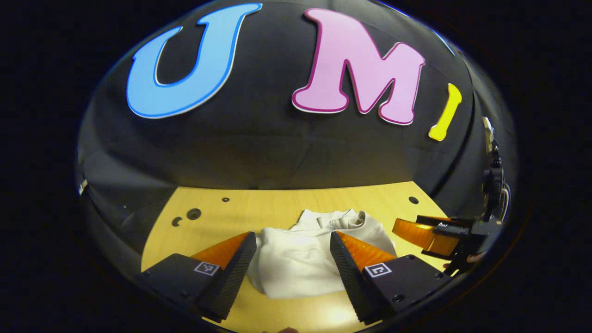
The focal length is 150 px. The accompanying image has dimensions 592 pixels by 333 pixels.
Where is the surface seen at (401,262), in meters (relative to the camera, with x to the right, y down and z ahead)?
(0.068, 0.067, 0.058)

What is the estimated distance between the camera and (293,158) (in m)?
0.369

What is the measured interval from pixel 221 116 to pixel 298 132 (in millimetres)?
166

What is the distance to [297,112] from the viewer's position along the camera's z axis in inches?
10.66

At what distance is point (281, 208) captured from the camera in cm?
43.4

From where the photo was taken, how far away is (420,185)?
562mm

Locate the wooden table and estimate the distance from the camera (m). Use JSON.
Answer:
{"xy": [277, 208], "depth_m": 0.434}

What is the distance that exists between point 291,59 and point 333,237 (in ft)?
0.982

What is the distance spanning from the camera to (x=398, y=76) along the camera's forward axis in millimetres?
202

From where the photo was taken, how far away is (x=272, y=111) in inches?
10.38

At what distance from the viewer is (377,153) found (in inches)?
15.13

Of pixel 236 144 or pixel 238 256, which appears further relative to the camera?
pixel 236 144

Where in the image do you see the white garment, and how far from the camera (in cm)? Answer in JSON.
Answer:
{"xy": [296, 259], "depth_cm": 25.5}

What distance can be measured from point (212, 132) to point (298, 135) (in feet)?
0.627

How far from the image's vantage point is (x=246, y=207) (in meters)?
0.426

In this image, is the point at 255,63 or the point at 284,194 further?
the point at 284,194

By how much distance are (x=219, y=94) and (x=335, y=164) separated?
1.130ft

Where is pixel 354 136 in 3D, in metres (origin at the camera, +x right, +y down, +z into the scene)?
(0.144, -0.092, 0.331)

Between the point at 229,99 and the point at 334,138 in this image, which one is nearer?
the point at 229,99
